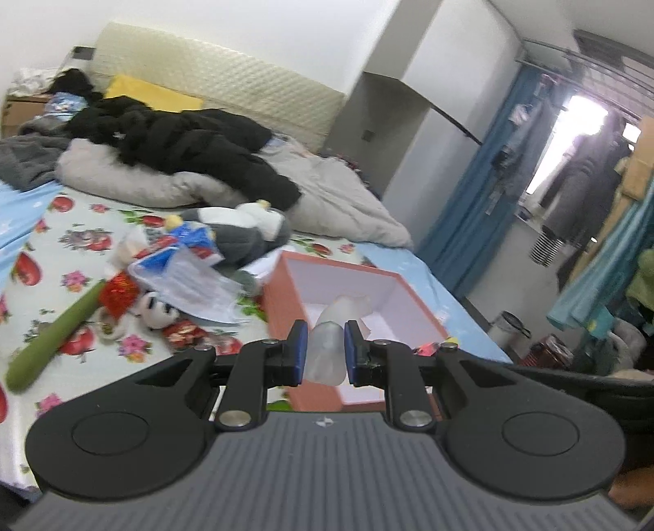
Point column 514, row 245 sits 223.2 cm from the camera.
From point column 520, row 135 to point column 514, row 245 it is 118.7 cm.
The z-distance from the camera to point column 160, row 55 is 141.0 cm.
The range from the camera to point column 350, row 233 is 108.8 cm.
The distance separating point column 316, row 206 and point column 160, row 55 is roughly 156.7 cm.
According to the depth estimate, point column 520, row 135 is 132.9 cm from the camera.
